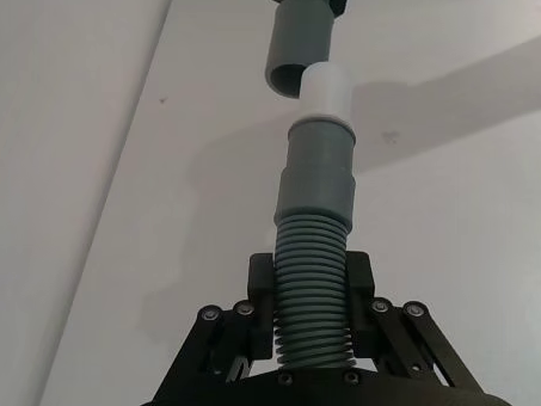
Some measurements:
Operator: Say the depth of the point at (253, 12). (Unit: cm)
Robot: Estimated at 60.3 centimeters.
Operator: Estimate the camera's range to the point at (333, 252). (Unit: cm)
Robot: About 16.4 centimeters.
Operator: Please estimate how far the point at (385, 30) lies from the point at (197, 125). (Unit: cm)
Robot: Just about 22.4 centimeters.
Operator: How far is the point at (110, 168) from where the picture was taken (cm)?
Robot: Close to 48.5 centimeters.
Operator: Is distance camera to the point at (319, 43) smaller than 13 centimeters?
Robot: No
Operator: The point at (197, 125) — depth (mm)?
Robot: I'd say 490 millimeters.
